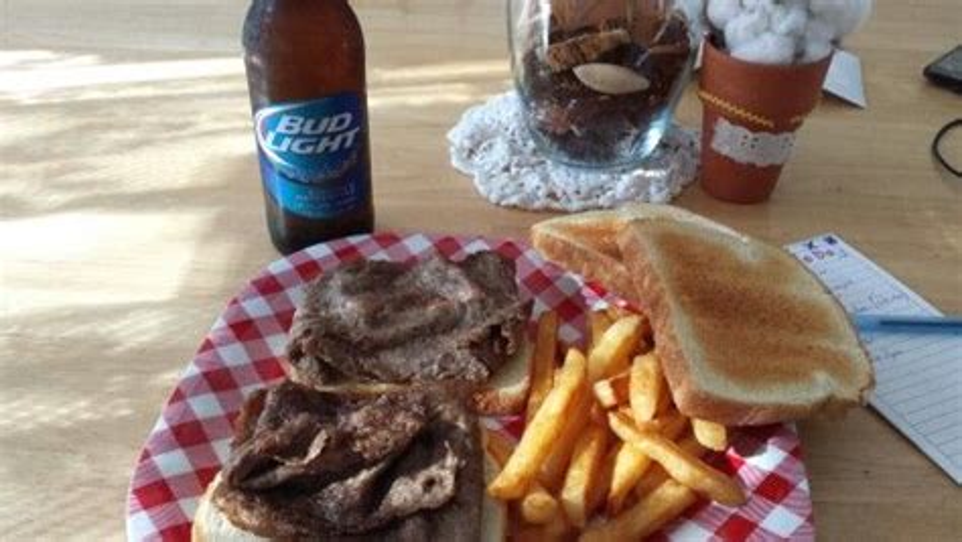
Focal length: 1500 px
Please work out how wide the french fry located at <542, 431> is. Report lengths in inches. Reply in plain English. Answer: Width-wise, the french fry located at <542, 431> comes in at 0.5 in.
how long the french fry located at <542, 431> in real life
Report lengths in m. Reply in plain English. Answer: The physical length of the french fry located at <542, 431> comes to roughly 0.075 m.
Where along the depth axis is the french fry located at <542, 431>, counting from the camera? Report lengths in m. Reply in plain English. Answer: Measured from the camera, the french fry located at <542, 431> is 0.686 m away.
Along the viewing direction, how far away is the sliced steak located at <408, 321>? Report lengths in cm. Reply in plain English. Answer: In camera coordinates, the sliced steak located at <408, 321> has a depth of 74.7 cm.
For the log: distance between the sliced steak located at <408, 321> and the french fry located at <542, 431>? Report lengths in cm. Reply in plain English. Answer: Measured in 3D, the distance from the sliced steak located at <408, 321> to the french fry located at <542, 431> is 10.0 cm.
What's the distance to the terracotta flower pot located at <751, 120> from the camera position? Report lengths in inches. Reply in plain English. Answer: The terracotta flower pot located at <751, 120> sits 32.8 in from the camera.
